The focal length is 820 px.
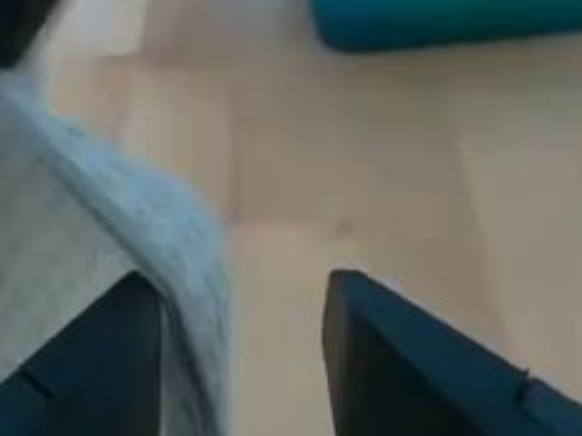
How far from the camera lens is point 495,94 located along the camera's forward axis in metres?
0.375

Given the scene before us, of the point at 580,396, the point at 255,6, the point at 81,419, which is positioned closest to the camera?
the point at 81,419

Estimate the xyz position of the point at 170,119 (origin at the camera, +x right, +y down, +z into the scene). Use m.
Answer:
(-0.056, -0.045, 0.370)

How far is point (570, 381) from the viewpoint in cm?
28.0

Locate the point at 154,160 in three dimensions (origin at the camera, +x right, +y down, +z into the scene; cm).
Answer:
(-6.0, -2.5, 35.3)

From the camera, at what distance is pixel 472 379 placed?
76 mm

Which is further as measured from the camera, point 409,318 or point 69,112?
point 69,112

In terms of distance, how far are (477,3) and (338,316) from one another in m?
0.303

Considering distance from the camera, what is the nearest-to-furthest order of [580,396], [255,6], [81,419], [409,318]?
[81,419], [409,318], [580,396], [255,6]

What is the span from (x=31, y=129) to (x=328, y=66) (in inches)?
11.56

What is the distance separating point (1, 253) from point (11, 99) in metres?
0.024

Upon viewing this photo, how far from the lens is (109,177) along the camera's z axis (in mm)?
110

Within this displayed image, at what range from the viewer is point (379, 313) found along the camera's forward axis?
0.300ft

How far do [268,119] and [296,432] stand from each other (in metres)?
0.151

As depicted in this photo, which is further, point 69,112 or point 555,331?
point 69,112

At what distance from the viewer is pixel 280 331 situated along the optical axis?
294mm

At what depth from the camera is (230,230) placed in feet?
1.066

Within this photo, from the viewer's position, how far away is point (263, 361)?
286 mm

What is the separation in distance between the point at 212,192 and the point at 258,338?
7.4cm

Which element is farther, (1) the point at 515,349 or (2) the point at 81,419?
(1) the point at 515,349

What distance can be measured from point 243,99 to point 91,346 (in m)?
0.308

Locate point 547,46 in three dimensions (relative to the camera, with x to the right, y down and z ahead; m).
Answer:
(0.117, -0.080, 0.395)

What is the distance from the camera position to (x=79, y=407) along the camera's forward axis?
0.217ft
